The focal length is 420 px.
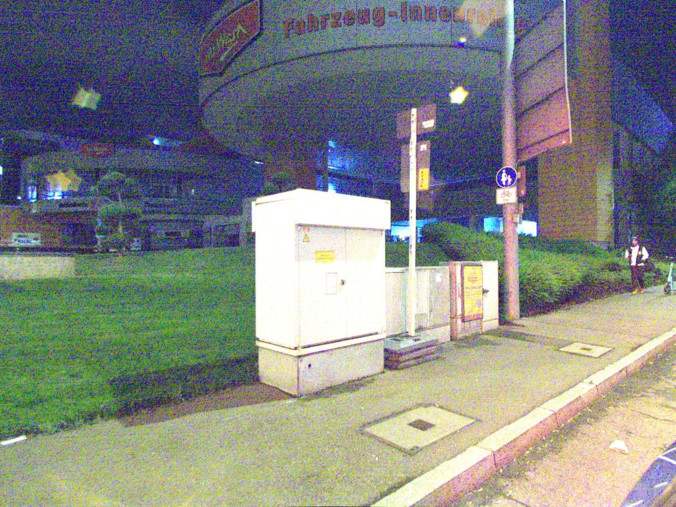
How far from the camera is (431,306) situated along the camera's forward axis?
6.08 m

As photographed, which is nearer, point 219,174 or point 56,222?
point 219,174

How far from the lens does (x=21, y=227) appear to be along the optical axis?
53.3 meters

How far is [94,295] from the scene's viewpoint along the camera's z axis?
6.08m

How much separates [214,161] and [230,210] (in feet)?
19.7

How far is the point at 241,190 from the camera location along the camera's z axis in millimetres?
53452

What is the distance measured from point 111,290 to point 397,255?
8.59 meters

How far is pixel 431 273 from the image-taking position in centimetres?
612

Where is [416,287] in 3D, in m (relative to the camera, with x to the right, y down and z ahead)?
(1.00, 0.42, 5.39)

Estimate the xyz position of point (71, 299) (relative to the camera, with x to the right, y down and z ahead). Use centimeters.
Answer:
(-369, 61, 577)

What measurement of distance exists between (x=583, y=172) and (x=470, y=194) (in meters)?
20.9

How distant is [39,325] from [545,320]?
8.21 meters

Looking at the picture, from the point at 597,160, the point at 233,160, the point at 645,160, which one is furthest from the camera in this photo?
the point at 233,160

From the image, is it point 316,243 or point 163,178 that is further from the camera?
point 163,178

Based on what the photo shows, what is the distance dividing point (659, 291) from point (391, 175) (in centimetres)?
4204

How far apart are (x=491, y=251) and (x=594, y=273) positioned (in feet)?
17.3

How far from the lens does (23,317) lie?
16.5ft

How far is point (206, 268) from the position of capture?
10.1 metres

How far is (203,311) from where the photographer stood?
6333 millimetres

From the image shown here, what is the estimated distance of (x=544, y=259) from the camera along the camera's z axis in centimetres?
1091

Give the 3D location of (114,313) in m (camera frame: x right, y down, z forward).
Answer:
(-2.99, 0.77, 5.61)

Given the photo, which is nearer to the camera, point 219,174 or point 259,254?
point 259,254

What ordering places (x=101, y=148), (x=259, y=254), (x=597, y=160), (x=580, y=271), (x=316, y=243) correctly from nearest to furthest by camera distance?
(x=316, y=243) < (x=259, y=254) < (x=580, y=271) < (x=597, y=160) < (x=101, y=148)
